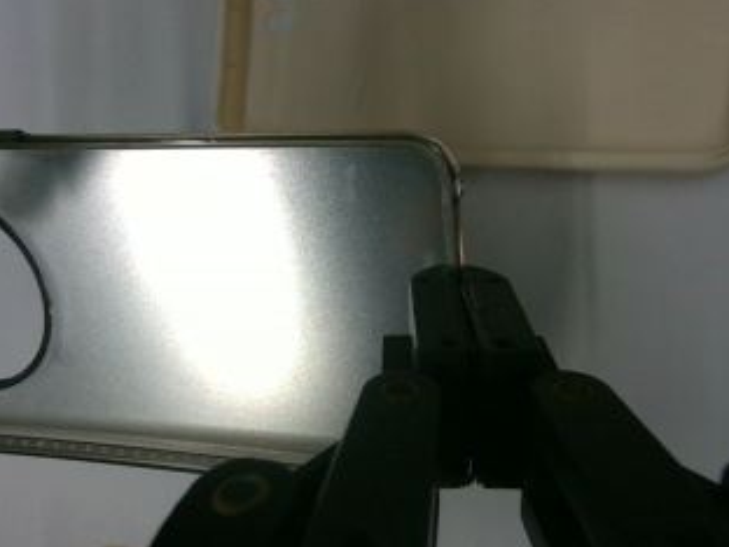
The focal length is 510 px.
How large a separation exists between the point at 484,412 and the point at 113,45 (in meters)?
0.24

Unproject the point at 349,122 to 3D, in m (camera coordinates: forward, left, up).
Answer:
(0.173, 0.005, 0.051)

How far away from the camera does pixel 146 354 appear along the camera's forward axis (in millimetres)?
145

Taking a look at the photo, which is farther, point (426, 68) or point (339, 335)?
point (426, 68)

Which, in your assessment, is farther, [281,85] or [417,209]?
[281,85]

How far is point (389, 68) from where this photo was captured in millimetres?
164

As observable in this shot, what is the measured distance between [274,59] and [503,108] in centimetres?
8.9

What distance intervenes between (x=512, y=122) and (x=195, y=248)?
0.308 feet

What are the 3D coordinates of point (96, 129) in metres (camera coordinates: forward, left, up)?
(0.247, 0.123, 0.067)

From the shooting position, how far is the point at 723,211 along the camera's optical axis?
11.9 cm

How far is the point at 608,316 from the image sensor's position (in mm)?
135

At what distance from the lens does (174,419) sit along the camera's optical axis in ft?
0.49

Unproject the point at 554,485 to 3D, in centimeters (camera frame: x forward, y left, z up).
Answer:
(6.0, -2.3, -2.6)

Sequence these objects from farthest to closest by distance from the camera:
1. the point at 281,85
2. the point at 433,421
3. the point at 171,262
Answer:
the point at 281,85 > the point at 171,262 > the point at 433,421

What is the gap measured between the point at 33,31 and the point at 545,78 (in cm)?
25.8

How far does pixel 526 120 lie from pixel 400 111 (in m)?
0.04

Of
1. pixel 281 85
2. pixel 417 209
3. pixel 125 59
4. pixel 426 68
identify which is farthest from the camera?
pixel 125 59

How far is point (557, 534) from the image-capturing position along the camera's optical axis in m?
0.06

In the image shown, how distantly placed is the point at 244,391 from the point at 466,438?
0.08 metres

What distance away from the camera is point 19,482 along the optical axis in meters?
0.31

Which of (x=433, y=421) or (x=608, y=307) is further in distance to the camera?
(x=608, y=307)

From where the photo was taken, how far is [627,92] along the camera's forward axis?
128mm

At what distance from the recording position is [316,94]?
0.18 meters
